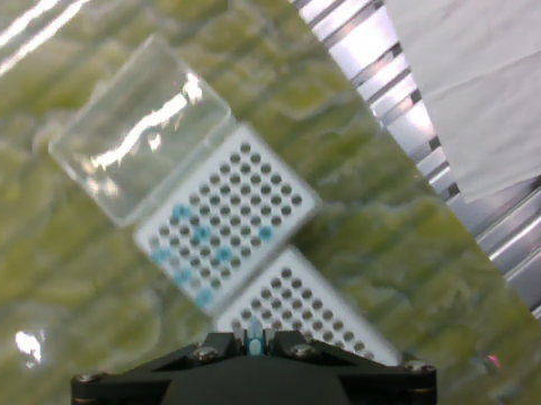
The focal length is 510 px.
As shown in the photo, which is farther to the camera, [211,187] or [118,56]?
[118,56]

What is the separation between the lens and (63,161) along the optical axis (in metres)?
0.42

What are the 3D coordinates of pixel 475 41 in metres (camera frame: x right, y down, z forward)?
(0.165, -0.131, 0.415)

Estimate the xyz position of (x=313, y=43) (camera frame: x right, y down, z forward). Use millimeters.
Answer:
(35, -130, 415)

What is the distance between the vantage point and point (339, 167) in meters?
0.42

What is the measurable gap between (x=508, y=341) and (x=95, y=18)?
43.0cm

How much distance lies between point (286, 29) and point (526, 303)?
0.979 ft

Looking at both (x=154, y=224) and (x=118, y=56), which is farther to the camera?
(x=118, y=56)

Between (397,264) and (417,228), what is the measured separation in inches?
1.34

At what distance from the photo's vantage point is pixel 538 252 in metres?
0.42

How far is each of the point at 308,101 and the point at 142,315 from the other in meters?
0.22

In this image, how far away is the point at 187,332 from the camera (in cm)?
42.4

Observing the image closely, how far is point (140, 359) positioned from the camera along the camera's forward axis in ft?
1.40

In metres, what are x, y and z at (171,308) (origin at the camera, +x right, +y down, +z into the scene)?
(-0.082, 0.088, 0.423)

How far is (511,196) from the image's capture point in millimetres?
421

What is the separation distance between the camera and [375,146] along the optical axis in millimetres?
418

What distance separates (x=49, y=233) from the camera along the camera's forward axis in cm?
42.2

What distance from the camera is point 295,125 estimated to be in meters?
0.42

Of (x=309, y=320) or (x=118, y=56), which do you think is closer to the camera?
(x=309, y=320)

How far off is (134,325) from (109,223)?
0.09 metres

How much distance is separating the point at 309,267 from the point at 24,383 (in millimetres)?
262
